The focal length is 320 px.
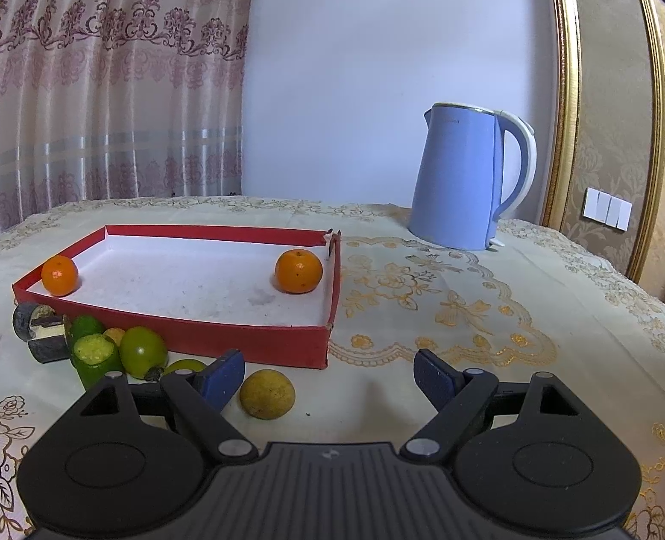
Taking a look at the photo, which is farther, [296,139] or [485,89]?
[296,139]

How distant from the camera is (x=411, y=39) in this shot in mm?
874

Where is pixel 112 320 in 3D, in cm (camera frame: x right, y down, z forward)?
(-16.2, 3.6, 19.2)

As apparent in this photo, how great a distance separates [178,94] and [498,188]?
1.149 m

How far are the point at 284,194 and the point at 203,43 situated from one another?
0.768 m

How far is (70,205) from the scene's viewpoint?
0.596 meters

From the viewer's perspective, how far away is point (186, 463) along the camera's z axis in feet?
0.155

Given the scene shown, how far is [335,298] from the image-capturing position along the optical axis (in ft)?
0.792

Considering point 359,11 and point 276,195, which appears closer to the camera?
point 359,11

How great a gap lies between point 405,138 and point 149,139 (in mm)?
904

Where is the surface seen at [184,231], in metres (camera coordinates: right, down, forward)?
(-0.188, -0.050, 0.374)

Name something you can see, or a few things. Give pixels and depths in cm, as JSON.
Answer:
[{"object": "red tray", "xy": [256, 343], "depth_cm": 20.1}, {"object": "dull yellow round fruit", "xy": [267, 393], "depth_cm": 16.0}, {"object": "larger orange", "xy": [298, 271], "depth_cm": 29.1}, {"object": "smaller orange", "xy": [59, 275], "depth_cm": 23.8}, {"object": "small yellow-orange fruit", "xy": [115, 335], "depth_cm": 18.4}, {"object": "whole green fruit", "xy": [142, 350], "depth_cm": 17.2}]

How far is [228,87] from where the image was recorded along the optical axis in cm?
118.8

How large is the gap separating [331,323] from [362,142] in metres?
1.031

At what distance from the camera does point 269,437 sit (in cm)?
15.6

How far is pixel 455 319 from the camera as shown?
0.283 m

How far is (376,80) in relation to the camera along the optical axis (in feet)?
3.247
